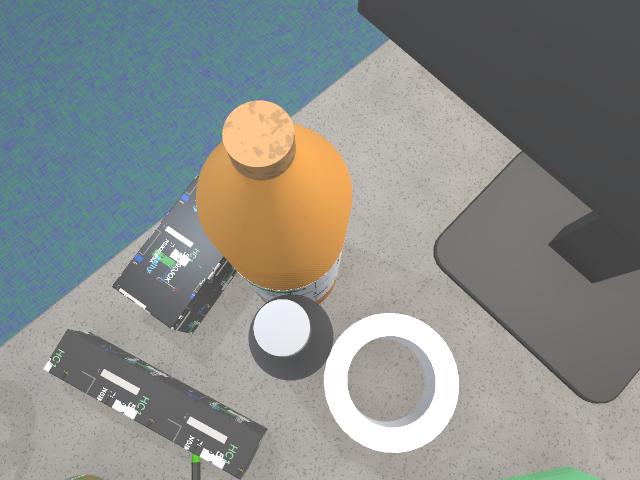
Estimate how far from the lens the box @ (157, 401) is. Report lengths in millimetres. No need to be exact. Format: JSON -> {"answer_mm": 443}
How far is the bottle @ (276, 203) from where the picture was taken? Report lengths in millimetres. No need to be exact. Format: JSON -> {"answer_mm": 246}
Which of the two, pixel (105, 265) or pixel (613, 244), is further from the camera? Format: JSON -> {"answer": "pixel (105, 265)"}
